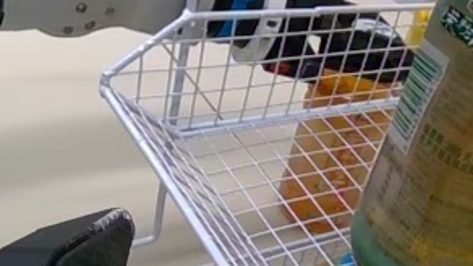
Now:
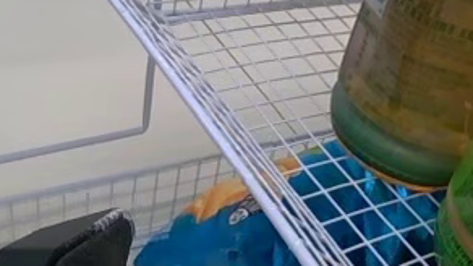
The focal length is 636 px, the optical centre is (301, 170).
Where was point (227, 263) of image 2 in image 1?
out of view
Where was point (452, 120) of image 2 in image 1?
out of view
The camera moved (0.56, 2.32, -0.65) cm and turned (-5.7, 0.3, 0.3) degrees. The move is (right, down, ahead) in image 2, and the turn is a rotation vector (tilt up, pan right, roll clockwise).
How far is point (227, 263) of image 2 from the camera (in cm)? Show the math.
Match in image 1: out of view, so can't triangulate
Depth by eye ~ 25.0 cm
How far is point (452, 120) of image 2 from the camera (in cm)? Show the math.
Match in image 1: out of view, so can't triangulate
Depth by eye ~ 19.5 cm
